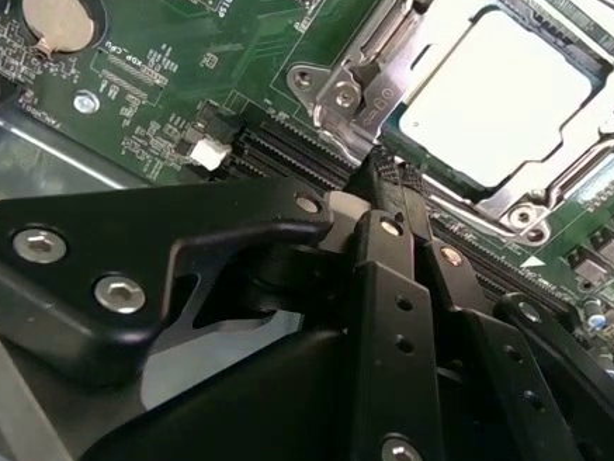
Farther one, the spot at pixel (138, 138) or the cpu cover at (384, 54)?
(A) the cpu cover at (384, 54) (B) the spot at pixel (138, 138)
B
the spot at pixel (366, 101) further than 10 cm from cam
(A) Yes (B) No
A
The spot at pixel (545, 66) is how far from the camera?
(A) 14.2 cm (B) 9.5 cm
A
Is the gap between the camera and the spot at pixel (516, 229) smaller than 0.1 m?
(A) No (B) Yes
A
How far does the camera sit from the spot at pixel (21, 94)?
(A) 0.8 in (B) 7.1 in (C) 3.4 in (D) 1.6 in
B
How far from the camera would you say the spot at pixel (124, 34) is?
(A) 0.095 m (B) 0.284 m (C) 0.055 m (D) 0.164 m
D
